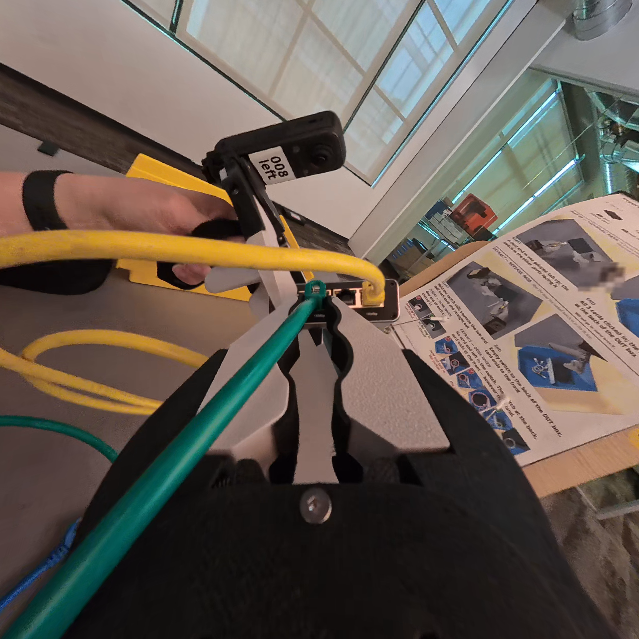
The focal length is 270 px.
The depth of the surface at (176, 8) is six feet.
The depth of the surface at (629, 637) is six feet.
For the surface at (443, 338) versus the surface at (14, 217), closer to the camera is the surface at (14, 217).
Of the pair the surface at (382, 455) and the surface at (586, 63), the one farther out is the surface at (586, 63).
